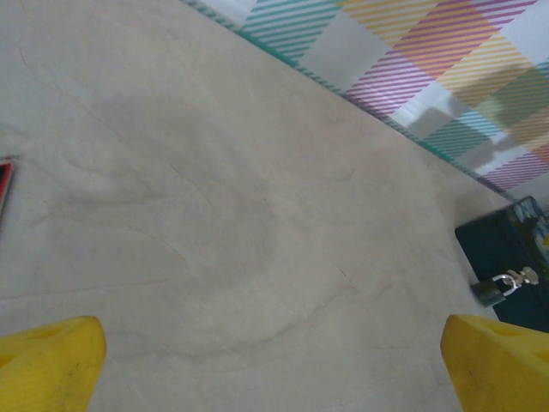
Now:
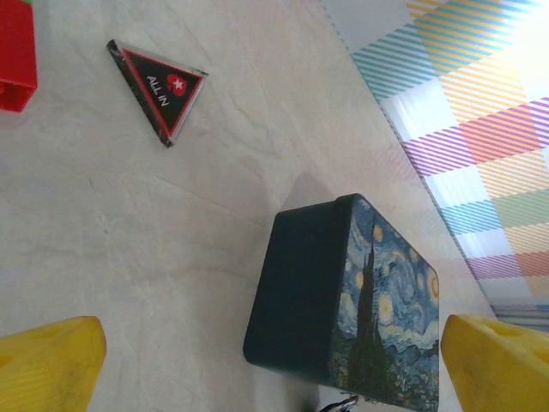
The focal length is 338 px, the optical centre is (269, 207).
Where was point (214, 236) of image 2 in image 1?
hidden
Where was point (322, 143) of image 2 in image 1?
[222, 149]
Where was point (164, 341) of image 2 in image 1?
out of view
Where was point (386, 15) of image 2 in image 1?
out of view
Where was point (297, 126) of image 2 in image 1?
[178, 148]
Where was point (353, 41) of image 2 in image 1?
[233, 15]
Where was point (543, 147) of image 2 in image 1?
[498, 28]
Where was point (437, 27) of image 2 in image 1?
out of view
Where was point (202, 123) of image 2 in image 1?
[34, 210]
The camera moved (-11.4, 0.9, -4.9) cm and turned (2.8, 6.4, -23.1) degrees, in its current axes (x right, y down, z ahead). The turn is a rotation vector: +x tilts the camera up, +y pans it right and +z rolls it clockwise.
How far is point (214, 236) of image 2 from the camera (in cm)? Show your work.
Same point in image 1: hidden, so can't triangulate
Depth: about 23.7 cm
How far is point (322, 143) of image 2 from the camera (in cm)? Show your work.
Same point in image 1: (222, 149)
Lens distortion: small
Corrected for the turn = (222, 149) rotated by (-2.8, -6.4, 23.1) degrees = (208, 143)
Disparity in x = 208 - 322 = -114 px
Pixels from centre = 208 - 269 = -61 px
Depth = (focal length * move right - pixels from centre * move ahead) / disparity = (338 * (-11.4) - (-61) * (-4.9)) / (-114) = (-3853.2 - 298.9) / (-114) = -4152.1 / (-114) = 36.4 cm
